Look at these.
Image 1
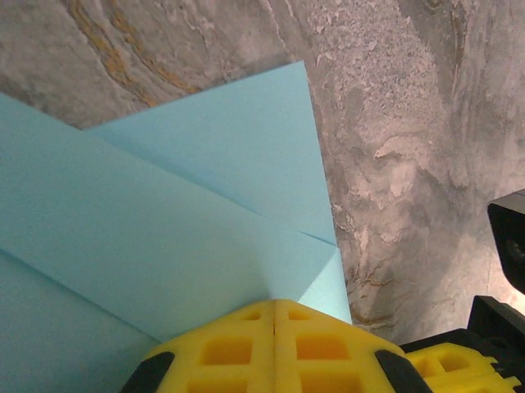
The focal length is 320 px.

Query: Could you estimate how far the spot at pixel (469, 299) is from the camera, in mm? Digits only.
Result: 246
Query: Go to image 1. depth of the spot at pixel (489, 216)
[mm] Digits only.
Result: 136
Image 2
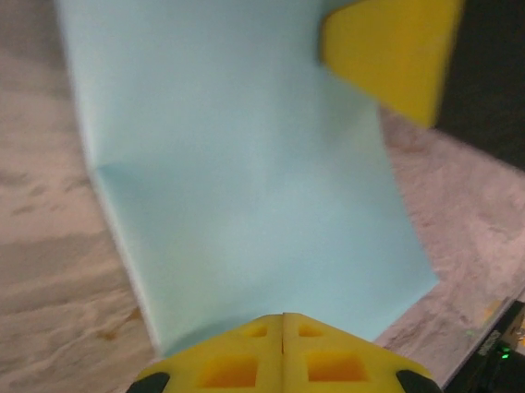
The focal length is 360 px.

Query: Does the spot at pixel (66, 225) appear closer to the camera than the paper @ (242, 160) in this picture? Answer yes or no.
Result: Yes.
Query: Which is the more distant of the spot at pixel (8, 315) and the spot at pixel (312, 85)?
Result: spot at pixel (312, 85)
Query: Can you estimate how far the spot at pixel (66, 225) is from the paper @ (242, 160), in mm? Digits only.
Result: 45
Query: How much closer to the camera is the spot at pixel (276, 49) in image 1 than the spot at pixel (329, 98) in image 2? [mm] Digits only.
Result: 30
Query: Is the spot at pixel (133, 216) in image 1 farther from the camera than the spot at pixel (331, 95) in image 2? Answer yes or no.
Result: No.
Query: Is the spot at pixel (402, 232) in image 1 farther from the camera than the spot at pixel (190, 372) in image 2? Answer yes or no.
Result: Yes.
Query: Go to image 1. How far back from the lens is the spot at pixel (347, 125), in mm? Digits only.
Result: 110
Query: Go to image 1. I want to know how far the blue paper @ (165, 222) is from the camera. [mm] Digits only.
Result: 70
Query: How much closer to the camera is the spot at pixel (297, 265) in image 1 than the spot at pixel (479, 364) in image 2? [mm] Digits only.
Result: 209
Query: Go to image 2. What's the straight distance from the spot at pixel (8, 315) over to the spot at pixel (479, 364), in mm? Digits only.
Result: 359
